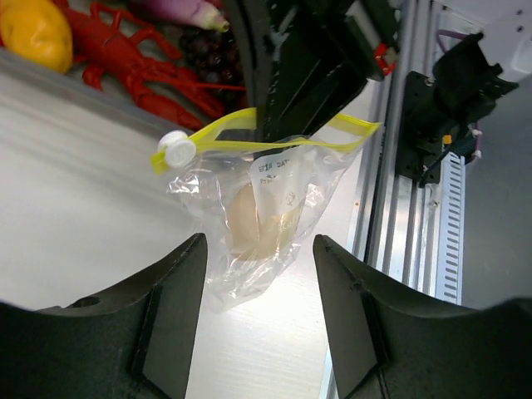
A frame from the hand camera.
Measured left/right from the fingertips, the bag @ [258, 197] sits 0.004 meters to the left.
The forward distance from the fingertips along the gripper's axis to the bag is 0.050 meters.
